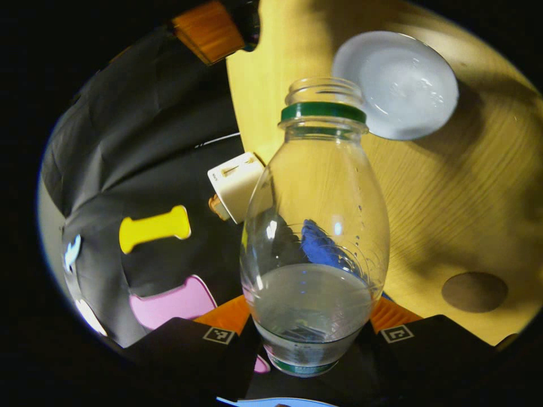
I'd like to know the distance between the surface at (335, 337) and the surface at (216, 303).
35.9 cm
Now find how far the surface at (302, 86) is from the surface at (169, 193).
59.2 cm
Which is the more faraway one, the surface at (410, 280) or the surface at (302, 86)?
The surface at (410, 280)
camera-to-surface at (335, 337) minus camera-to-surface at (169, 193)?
-48.0 cm
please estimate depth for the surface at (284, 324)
7.1 cm
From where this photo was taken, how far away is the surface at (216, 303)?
33.4 cm
